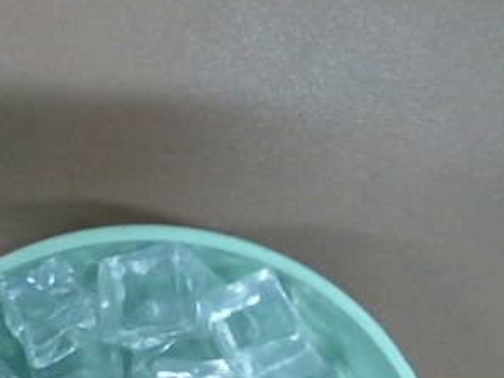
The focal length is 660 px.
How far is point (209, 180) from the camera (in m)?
0.182
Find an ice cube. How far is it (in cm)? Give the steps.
Pixel: (150, 285)
Opposite edges: (99, 311), (216, 279)
Size in pixels = √((216 - 99)² + (311 - 279)²) = 121 px
Real size ≈ 3.1 cm
Depth = focal length · real size / size in pixels = 660 · 3.1 / 121 = 16.9 cm
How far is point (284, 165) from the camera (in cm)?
18.2
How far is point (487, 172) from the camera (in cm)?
18.3
